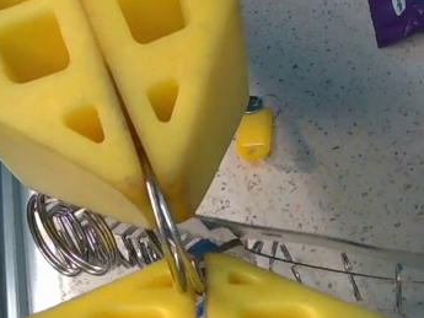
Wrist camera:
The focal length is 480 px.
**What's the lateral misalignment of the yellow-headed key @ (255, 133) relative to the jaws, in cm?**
That's 3.8 cm right.

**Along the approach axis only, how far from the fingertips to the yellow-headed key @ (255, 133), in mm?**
201 mm along the approach axis.

